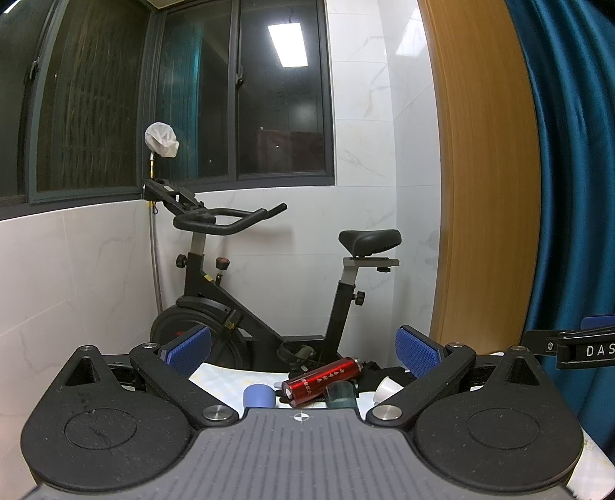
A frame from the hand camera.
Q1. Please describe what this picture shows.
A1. A black two-jawed gripper with blue pads faces a table holding a red cylinder, a blue cup and other small items, with a stationary bicycle, dark-framed windows and a teal curtain in the background.

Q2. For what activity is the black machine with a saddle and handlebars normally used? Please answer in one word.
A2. Exercise

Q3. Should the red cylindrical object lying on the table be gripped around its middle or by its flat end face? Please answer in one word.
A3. Middle

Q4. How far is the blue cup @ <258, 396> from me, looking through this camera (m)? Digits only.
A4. 0.52

